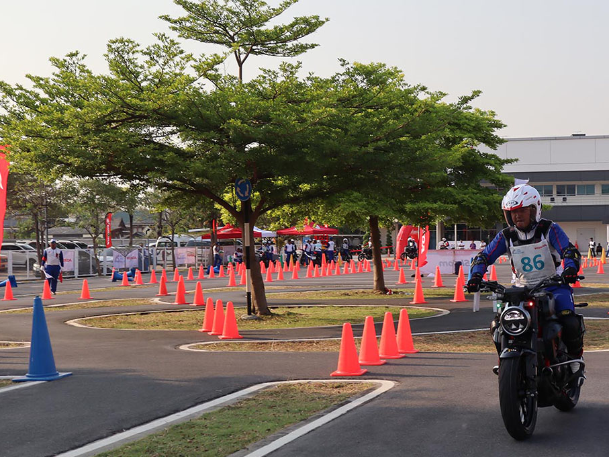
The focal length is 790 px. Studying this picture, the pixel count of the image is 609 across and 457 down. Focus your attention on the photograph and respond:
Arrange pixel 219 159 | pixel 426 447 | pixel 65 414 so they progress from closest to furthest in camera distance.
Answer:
pixel 426 447 → pixel 65 414 → pixel 219 159

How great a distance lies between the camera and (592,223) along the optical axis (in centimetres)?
7768

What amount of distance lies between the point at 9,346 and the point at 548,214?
212 ft

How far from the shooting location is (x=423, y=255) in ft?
99.5

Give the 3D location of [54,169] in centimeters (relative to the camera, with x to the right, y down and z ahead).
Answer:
(-517, -123, 1639)

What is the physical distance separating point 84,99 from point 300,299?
10.3 m

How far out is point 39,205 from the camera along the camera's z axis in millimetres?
44538

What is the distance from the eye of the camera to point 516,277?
7.19m

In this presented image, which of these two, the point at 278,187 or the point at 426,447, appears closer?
the point at 426,447

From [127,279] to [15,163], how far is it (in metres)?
16.2

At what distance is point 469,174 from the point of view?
24.5m

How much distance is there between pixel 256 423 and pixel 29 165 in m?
10.8

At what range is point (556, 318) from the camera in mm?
6749

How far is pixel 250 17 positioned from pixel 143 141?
3.77 metres

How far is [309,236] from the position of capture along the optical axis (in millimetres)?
61281

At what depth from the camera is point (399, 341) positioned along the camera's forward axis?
38.5 feet

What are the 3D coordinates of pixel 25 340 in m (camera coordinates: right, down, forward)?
(-5.27, 2.12, 15.02)

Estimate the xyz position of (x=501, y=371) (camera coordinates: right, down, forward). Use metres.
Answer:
(1.52, 1.10, 6.12)

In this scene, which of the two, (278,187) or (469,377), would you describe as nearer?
(469,377)

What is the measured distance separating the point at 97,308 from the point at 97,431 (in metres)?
15.0

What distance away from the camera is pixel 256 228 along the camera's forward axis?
5669 centimetres

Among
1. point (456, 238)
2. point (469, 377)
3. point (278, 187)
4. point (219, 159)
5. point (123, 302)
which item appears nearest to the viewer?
point (469, 377)

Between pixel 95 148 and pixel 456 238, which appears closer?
pixel 95 148
